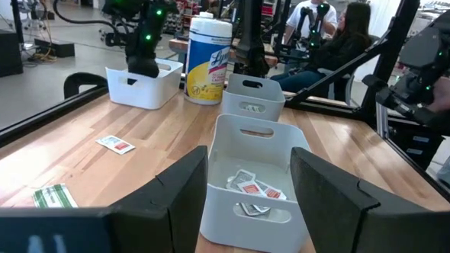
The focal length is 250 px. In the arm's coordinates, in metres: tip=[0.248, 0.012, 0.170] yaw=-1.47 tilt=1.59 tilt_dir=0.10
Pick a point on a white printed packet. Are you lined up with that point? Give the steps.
White printed packet: at (113, 142)
Spot straight below the gripper: below the picture
Error right in the picture ≈ -0.191 m
Error up in the picture ≈ 0.294 m
Picture right, in the arm's axes = (cos(yaw), sin(yaw)) = (cos(-1.47), sin(-1.47)) = (0.101, -0.995)
Picture up, in the arm's axes = (-sin(yaw), cos(yaw)) = (0.995, 0.101)
Move = error right × picture right + error up × picture up = -0.191 × (0.101, -0.995) + 0.294 × (0.995, 0.101) = (0.273, 0.220) m
Target = tip + move = (0.248, 0.012) + (0.273, 0.220) = (0.521, 0.232) m
Length of the move = √(0.273² + 0.220²) = 0.351 m
Lined up (within 0.02 m)? 0.351 ≥ 0.02, so no
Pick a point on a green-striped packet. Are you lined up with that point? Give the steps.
Green-striped packet: at (52, 196)
Spot straight below the gripper: below the picture
Error right in the picture ≈ -0.206 m
Error up in the picture ≈ 0.157 m
Picture right, in the arm's axes = (cos(yaw), sin(yaw)) = (cos(-1.47), sin(-1.47)) = (0.101, -0.995)
Picture up, in the arm's axes = (-sin(yaw), cos(yaw)) = (0.995, 0.101)
Move = error right × picture right + error up × picture up = -0.206 × (0.101, -0.995) + 0.157 × (0.995, 0.101) = (0.135, 0.221) m
Target = tip + move = (0.248, 0.012) + (0.135, 0.221) = (0.383, 0.233) m
Length of the move = √(0.135² + 0.221²) = 0.259 m
Lined up (within 0.02 m)? 0.259 ≥ 0.02, so no
